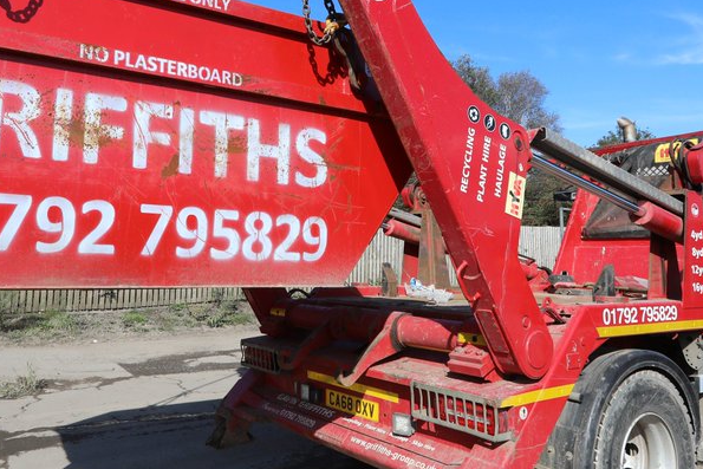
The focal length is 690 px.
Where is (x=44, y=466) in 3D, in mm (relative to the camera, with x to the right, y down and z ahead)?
(-2458, 1842, 5461)

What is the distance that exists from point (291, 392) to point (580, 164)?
248 cm

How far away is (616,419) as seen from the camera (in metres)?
4.01

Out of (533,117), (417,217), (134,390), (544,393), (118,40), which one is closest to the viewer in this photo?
(118,40)

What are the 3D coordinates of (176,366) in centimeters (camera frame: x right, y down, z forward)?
(-263, 196, 1029)

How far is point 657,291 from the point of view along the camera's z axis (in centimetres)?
493

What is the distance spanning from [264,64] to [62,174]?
1.17 m

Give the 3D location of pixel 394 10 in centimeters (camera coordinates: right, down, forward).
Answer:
(20, -109, 329)

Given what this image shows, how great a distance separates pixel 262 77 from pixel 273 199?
0.62 metres

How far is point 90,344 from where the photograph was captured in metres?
11.9

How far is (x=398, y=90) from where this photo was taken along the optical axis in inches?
127

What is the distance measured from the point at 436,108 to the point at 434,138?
0.16 metres

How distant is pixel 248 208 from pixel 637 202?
2618mm

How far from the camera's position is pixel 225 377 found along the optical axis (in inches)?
375

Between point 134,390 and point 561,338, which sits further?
point 134,390

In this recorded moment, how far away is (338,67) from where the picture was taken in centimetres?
373

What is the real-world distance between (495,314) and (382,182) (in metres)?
0.92

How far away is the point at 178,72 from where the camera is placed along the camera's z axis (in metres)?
3.10

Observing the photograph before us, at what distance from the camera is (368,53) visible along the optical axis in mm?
3285

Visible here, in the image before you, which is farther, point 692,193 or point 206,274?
point 692,193

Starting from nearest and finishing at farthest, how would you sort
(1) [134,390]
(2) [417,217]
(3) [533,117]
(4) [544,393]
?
(4) [544,393] < (2) [417,217] < (1) [134,390] < (3) [533,117]

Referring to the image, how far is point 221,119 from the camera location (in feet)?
10.7

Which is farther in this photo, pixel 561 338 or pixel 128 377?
pixel 128 377
